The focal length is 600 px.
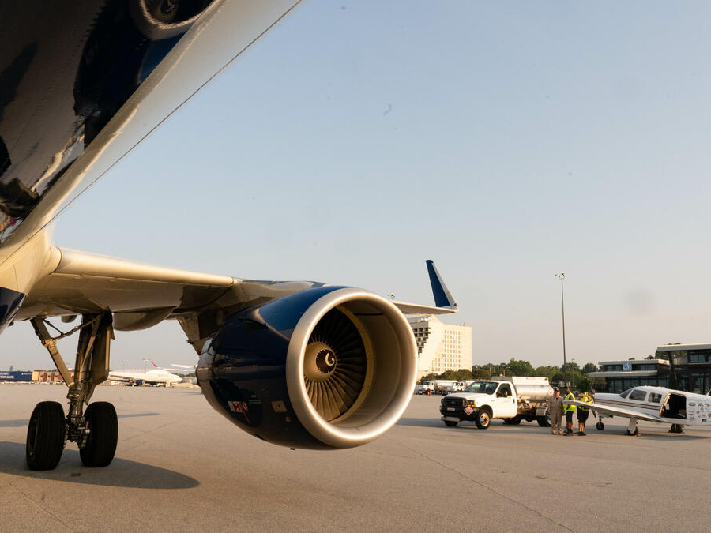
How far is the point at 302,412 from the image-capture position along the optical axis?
431 cm

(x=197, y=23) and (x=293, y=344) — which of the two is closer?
(x=197, y=23)

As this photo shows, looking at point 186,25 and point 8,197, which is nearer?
point 186,25

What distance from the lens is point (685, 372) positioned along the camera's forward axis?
54.1m

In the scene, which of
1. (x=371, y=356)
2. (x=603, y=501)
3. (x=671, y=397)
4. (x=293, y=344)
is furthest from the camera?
(x=671, y=397)

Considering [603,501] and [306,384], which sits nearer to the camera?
[306,384]

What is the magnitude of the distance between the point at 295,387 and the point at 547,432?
14.7 m

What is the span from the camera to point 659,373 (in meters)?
57.3

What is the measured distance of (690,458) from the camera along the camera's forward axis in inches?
419

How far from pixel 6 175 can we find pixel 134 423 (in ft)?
49.7

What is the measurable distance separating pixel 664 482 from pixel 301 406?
18.7 feet

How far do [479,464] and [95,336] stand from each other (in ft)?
18.5

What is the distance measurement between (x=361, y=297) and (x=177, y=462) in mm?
4959

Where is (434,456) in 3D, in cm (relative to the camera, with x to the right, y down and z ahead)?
(131, 314, 981)

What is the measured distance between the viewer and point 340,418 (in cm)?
494

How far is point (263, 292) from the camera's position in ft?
19.3

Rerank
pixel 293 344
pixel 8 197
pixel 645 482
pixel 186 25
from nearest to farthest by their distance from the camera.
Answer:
pixel 186 25 < pixel 8 197 < pixel 293 344 < pixel 645 482

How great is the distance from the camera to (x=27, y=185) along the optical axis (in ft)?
7.30

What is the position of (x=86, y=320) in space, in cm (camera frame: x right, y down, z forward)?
(-329, 67, 750)

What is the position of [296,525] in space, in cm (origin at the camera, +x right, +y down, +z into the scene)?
(-47, 207, 480)

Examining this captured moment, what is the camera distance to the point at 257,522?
489cm

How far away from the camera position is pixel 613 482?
24.4 feet

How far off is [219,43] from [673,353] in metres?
62.9
